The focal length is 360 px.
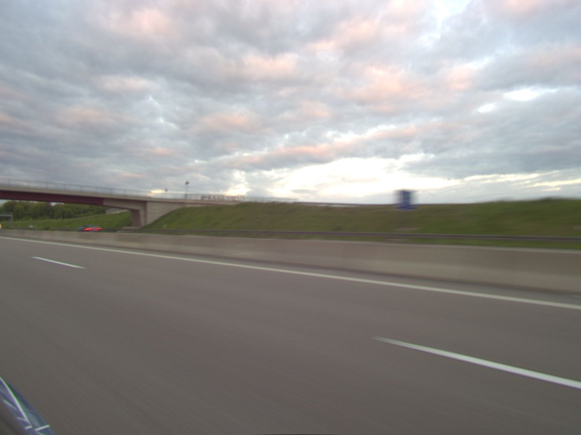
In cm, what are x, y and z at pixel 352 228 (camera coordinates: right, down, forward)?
(639, 116, 3742)

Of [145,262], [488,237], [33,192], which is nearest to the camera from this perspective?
[145,262]

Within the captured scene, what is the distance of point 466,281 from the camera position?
834cm

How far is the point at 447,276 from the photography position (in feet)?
28.3

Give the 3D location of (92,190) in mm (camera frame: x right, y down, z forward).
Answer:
(-34469, -4489, 63873)

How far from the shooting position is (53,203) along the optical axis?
2413 inches

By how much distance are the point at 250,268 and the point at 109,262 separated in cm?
619

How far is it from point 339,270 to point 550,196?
26.1 metres

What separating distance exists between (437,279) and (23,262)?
51.3ft

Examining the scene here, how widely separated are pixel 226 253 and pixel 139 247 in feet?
25.6

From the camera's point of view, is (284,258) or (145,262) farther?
(145,262)

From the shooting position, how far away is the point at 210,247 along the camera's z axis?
15.7 metres

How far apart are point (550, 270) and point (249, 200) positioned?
59.7 meters

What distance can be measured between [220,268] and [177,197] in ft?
214

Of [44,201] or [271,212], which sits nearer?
[271,212]

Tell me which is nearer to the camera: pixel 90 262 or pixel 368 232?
pixel 90 262

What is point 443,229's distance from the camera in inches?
1214

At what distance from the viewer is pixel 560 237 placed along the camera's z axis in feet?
81.3

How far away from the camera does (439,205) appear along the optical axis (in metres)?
35.7

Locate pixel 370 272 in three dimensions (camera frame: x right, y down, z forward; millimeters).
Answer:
(2243, 1509, 10143)

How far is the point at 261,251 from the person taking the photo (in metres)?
13.5

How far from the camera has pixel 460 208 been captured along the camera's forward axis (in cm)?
3286

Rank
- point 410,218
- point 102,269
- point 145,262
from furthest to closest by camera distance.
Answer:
1. point 410,218
2. point 145,262
3. point 102,269
